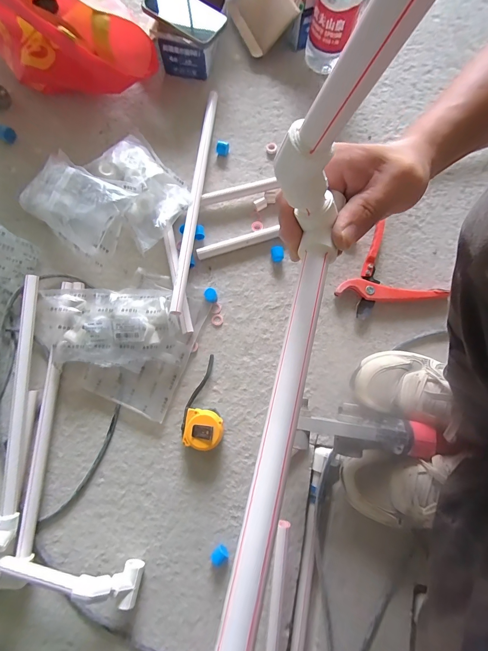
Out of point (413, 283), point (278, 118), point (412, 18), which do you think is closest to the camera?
point (412, 18)

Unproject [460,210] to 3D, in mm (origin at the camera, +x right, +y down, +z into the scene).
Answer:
(432, -229, 592)

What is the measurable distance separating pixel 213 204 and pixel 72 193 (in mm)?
250

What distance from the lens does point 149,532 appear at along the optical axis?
49.5cm

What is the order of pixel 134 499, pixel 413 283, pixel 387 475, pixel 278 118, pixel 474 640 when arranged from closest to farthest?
pixel 474 640 → pixel 387 475 → pixel 134 499 → pixel 413 283 → pixel 278 118

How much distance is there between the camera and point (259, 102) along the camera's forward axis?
0.642m

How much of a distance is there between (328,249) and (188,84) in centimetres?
67.2

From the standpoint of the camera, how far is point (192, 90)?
2.147 feet

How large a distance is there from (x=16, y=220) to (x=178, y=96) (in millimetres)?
429

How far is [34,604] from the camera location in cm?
47.7

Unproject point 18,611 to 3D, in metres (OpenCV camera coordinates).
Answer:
(-0.360, 0.456, 0.474)

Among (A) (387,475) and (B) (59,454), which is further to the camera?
(B) (59,454)

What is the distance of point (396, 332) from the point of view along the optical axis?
54.8 centimetres

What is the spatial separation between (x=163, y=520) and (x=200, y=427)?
17.2 cm

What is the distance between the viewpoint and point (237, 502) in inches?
19.73

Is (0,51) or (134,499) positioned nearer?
(134,499)

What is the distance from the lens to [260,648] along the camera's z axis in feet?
1.511

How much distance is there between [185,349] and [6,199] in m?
0.496

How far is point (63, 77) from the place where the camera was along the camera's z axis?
612 mm

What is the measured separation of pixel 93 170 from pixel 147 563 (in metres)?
0.701

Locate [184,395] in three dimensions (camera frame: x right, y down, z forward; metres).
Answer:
(-0.106, 0.126, 0.533)

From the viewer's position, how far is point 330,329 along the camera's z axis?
0.550 metres
